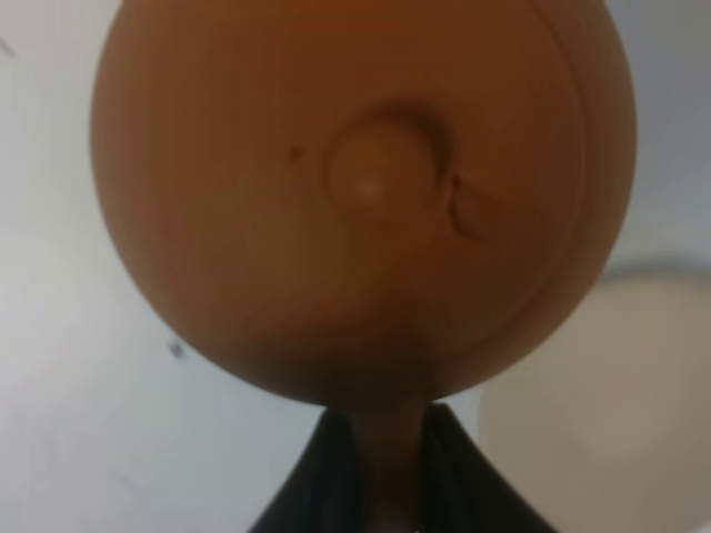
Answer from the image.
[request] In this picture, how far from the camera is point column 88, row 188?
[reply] 209 millimetres
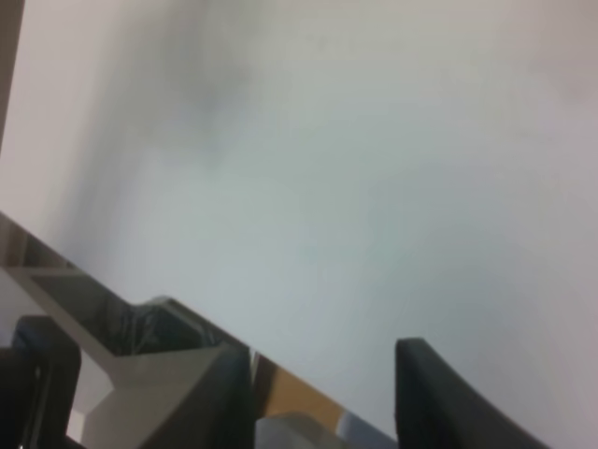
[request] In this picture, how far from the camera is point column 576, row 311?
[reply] 228 millimetres
